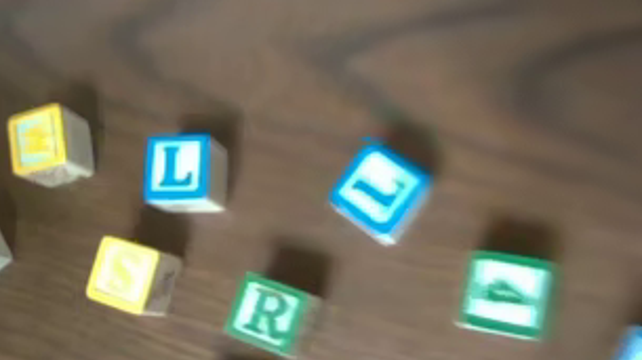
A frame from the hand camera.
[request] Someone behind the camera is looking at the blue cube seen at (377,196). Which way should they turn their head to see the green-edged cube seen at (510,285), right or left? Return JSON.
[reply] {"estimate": "right"}
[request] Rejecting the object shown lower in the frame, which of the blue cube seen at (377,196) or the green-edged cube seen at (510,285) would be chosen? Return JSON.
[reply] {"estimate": "the blue cube"}
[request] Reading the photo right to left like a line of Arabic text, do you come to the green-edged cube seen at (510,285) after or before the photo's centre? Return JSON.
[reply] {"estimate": "before"}
